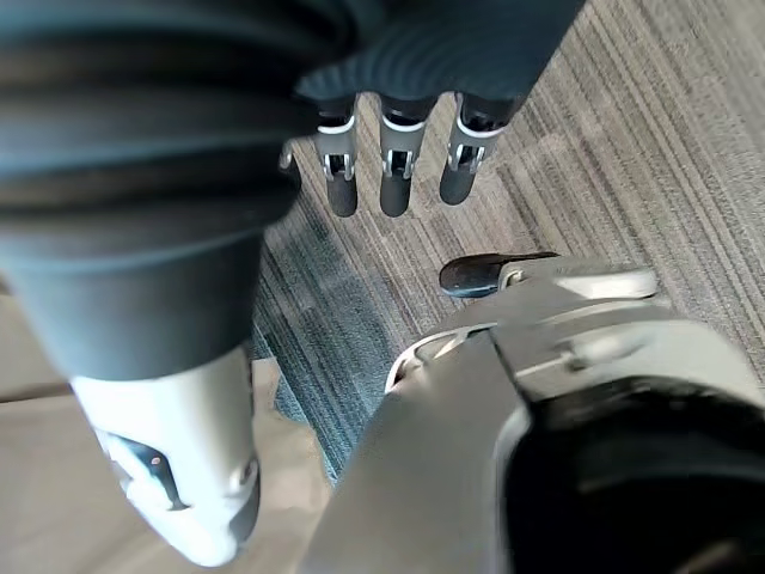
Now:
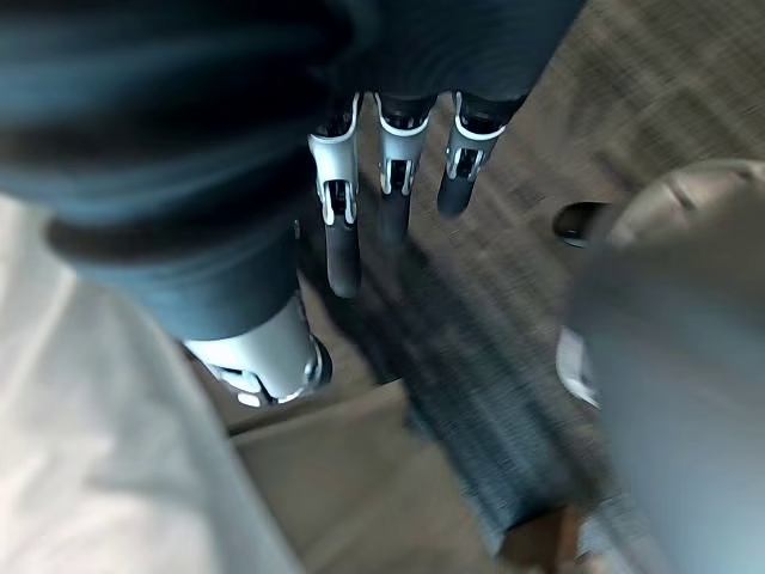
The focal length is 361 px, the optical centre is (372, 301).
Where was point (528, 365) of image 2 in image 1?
hidden
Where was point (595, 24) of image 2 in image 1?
hidden
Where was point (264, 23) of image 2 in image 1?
on the gripper
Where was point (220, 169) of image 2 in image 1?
on the gripper
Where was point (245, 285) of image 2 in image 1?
on the gripper
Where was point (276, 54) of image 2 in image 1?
on the gripper
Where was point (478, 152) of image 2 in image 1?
on the gripper
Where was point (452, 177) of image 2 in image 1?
on the gripper
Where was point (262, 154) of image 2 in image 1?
on the gripper
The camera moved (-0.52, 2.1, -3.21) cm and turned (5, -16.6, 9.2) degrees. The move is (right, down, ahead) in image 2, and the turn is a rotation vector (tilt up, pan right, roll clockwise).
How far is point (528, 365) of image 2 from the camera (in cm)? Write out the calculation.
In image 1: hidden, so can't triangulate
Depth by eye ≈ 64.2 cm
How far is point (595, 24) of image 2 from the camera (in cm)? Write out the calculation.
In image 1: hidden, so can't triangulate
Depth by eye ≈ 51.0 cm
